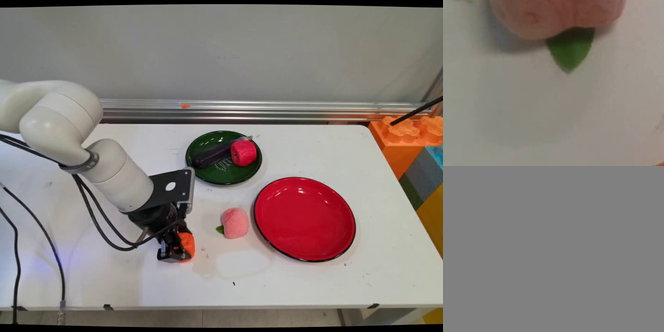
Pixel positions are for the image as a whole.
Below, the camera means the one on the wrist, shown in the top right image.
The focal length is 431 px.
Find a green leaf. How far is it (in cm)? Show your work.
Position in the image: (570, 49)
Edges: (553, 58), (593, 38)
Size in pixels = sqrt((593 - 553)^2 + (58 - 38)^2) = 45 px
True size: about 2.4 cm
Distance from the camera = focal length * true size / size in pixels = 431 * 2.4 / 45 = 23.0 cm
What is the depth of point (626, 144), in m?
0.222
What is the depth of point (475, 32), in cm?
23.2
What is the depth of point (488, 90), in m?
0.227
